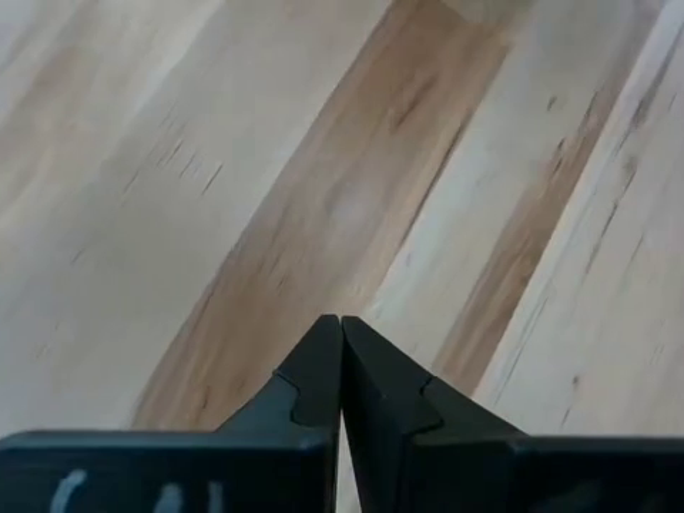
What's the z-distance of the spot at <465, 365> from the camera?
5.8 inches
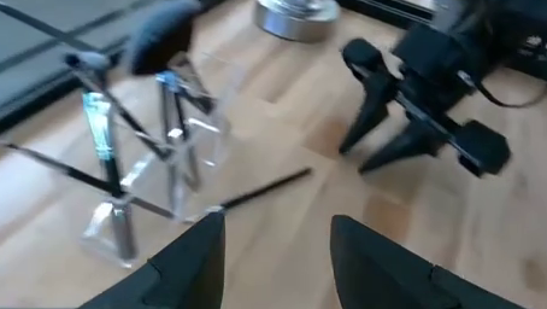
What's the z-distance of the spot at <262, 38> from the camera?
22.2 inches
